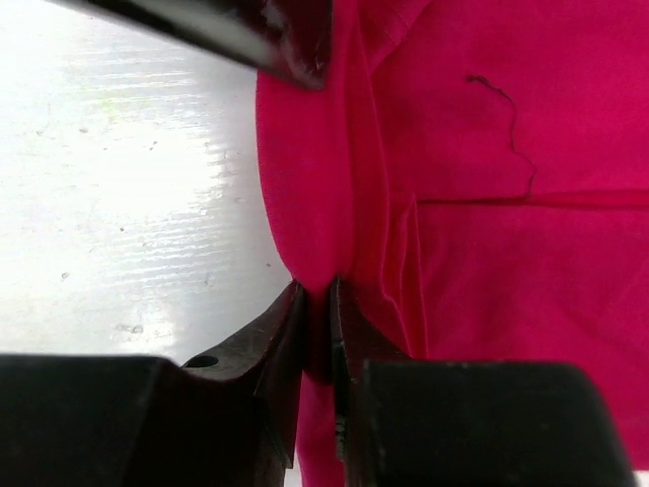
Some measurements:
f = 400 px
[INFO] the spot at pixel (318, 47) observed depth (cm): 10
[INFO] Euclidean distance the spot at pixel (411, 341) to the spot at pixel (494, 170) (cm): 7
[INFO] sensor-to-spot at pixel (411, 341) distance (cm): 15
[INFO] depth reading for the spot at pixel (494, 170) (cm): 15
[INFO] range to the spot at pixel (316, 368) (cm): 14
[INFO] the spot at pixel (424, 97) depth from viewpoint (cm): 14
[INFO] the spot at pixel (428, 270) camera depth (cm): 15
